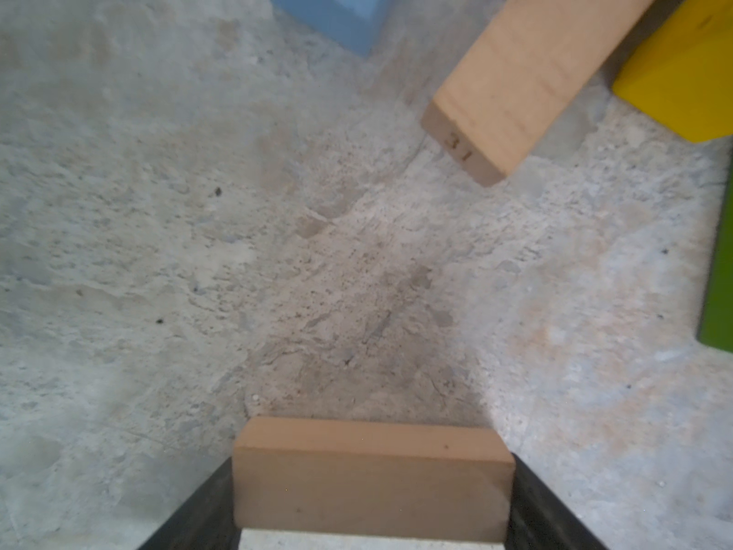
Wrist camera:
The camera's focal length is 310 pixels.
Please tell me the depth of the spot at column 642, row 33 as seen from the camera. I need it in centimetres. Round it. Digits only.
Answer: 8
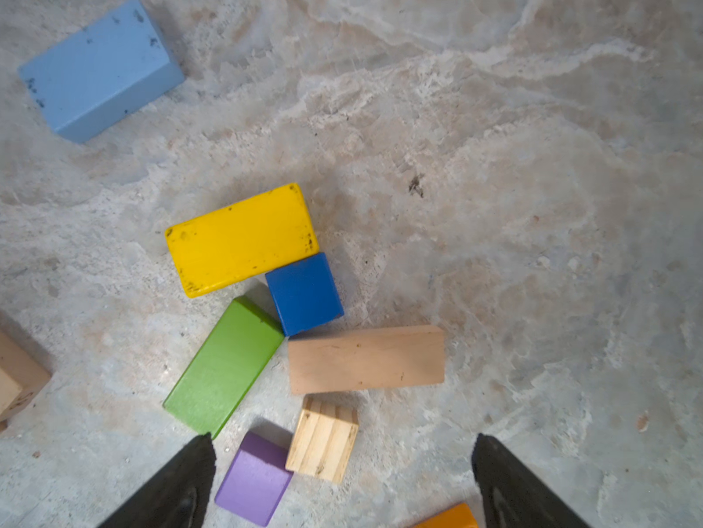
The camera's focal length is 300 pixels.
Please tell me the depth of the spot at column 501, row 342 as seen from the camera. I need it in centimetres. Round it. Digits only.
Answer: 16
